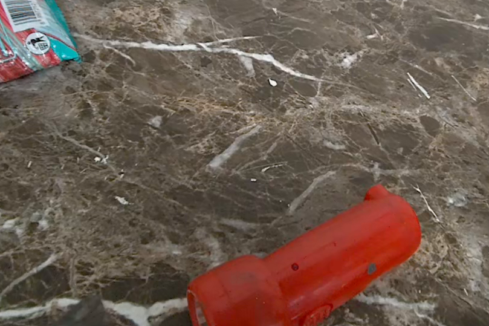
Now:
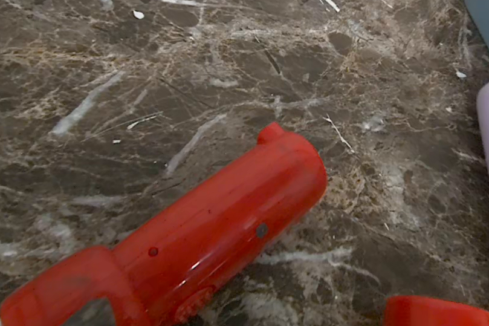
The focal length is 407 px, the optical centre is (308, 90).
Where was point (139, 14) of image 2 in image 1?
[273, 82]
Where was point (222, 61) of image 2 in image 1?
[334, 128]
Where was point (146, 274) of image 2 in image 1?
[289, 284]
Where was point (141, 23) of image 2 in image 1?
[274, 90]
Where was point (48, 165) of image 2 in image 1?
[205, 190]
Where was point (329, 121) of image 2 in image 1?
[418, 191]
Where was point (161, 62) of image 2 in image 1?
[287, 122]
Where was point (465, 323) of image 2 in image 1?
out of view
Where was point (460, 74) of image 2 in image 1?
out of view
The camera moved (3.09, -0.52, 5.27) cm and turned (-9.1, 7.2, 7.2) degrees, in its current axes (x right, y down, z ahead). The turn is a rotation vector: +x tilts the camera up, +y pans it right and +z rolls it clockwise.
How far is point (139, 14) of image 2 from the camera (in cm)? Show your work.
In image 1: (273, 82)
Lens distortion: small, but non-square pixels can throw off triangulation
Depth by eye ≈ 23.1 cm
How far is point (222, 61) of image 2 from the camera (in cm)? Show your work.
In image 1: (334, 128)
Lens distortion: small
Without the rotation = (334, 128) rotated by (9.1, -7.2, -7.2) degrees = (283, 63)
Parallax in x = 283 − 222 = 61 px
Pixels from centre = 283 − 308 = -25 px
Depth = (focal length × move right − pixels from centre × move ahead) / parallax = (407 × 3.09 − (-25) × 5.27) / 61 = (1257.63 − (-131.75)) / 61 = 1389.38 / 61 = 22.8 cm
